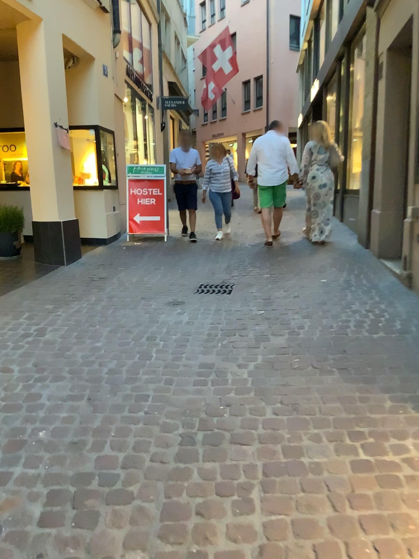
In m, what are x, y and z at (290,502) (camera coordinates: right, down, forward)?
(0.30, 0.85, 1.71)

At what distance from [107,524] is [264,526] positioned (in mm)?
560

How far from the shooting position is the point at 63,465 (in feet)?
6.45

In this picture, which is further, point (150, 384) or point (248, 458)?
point (150, 384)

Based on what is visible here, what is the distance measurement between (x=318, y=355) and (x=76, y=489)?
5.59 ft

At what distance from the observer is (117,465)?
197cm

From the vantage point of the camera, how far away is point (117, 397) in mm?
2535

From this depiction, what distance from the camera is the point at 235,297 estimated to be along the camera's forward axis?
14.3 ft

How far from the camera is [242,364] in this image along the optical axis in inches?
115

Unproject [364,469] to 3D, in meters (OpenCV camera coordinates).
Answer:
(0.63, 0.79, 1.86)

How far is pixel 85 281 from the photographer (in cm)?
494

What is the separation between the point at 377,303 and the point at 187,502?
8.87 ft

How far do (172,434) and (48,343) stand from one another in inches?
57.6

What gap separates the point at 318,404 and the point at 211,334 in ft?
3.94

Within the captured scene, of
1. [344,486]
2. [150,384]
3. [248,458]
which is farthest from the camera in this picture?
[150,384]

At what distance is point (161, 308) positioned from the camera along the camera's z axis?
4.08m

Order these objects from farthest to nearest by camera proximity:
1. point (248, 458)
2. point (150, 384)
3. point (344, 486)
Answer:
point (150, 384) > point (248, 458) > point (344, 486)

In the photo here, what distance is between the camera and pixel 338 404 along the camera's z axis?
237 centimetres

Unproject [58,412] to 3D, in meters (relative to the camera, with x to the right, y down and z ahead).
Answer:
(-0.77, 0.71, 2.37)

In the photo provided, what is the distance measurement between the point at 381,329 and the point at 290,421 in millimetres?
1420

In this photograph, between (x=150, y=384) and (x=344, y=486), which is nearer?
(x=344, y=486)

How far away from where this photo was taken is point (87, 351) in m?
3.13
